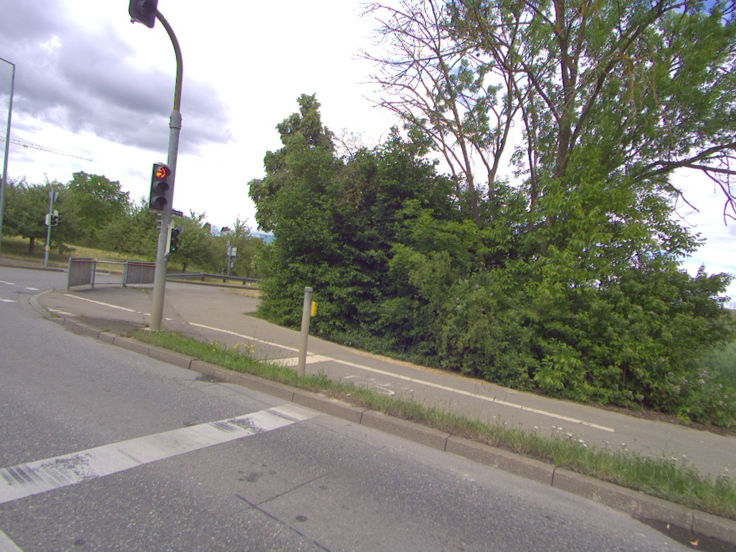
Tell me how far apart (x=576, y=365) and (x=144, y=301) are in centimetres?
1330

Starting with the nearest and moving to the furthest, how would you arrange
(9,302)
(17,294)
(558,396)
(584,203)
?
1. (558,396)
2. (584,203)
3. (9,302)
4. (17,294)

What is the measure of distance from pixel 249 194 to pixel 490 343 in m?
19.4

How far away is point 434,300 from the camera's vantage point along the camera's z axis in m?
9.97

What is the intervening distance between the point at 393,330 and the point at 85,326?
6644 mm

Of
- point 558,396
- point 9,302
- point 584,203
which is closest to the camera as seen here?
point 558,396

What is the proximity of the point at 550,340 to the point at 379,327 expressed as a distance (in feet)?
13.5

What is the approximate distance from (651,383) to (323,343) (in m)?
7.20

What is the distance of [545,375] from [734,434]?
3.28 metres

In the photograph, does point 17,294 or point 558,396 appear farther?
point 17,294

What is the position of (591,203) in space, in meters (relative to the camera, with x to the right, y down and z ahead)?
(4.94, -1.53, 9.90)

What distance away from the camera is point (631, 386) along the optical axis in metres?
8.82

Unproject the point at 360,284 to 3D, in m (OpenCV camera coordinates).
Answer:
(-0.20, 0.22, 12.54)

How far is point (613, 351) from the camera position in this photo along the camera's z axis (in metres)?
8.93

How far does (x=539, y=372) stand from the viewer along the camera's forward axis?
9.32m

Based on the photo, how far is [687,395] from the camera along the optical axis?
29.0 ft

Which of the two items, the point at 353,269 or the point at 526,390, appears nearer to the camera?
the point at 526,390

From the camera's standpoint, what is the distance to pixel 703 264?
869 centimetres

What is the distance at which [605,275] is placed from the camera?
9.27 m

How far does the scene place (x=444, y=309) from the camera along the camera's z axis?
9.93m

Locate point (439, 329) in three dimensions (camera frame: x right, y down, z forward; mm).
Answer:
(1609, 1143, 10037)

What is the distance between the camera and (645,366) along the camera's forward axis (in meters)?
8.57

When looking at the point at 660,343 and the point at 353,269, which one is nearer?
the point at 660,343
